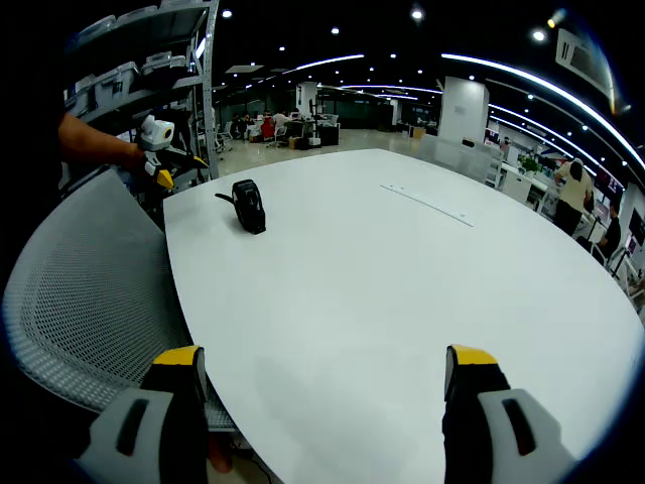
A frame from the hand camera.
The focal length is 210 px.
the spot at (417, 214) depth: 0.472 meters.
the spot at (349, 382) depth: 0.179 meters.
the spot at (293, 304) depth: 0.259 meters.
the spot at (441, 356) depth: 0.194 meters.
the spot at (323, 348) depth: 0.211 meters.
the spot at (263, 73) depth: 4.356 meters.
